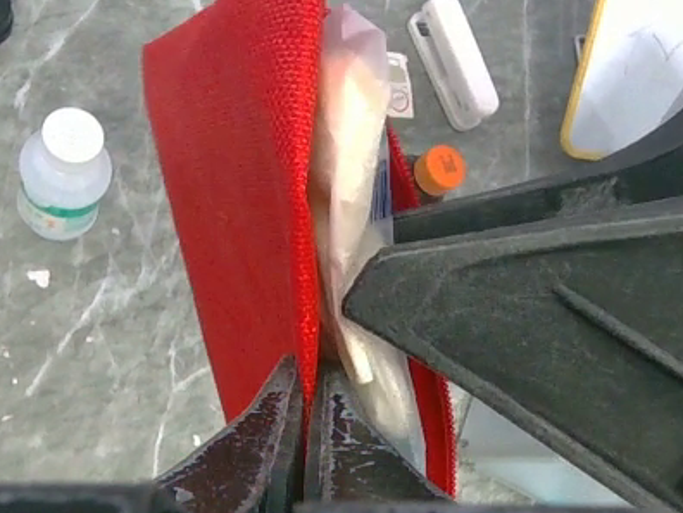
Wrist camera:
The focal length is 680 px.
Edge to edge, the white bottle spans 4 centimeters.
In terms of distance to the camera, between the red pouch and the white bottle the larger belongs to the white bottle.
